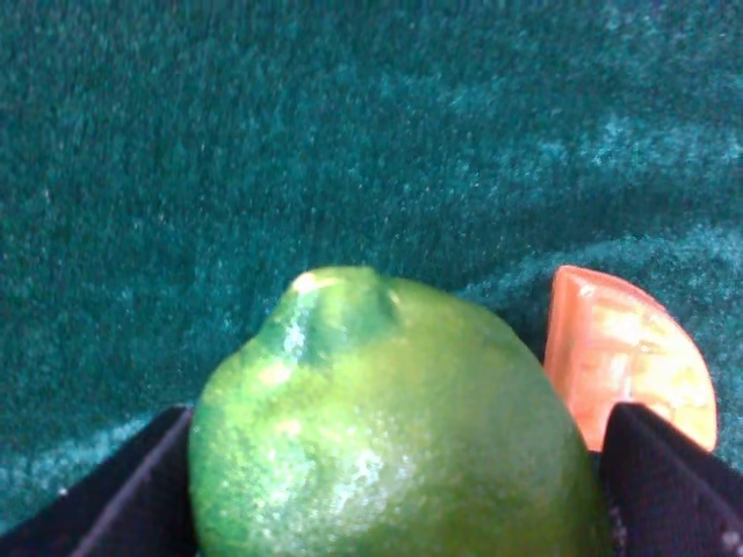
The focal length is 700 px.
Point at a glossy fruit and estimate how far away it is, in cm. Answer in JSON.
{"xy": [389, 424], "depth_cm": 8.8}
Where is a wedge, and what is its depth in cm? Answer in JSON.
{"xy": [627, 366], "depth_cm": 30.0}
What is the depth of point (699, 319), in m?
0.339
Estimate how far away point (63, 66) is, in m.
0.266
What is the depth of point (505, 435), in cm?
9.4
